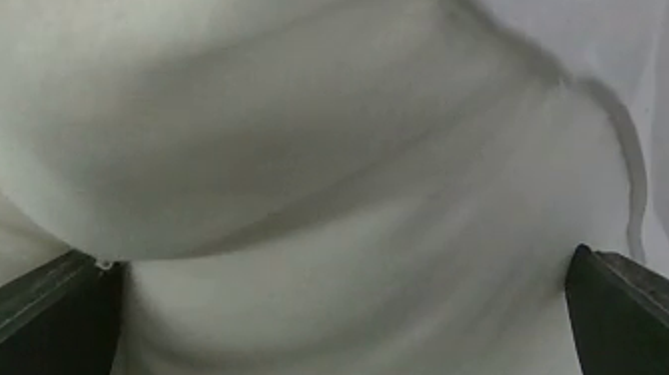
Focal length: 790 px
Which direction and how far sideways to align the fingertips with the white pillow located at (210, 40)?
left: 1.5 cm
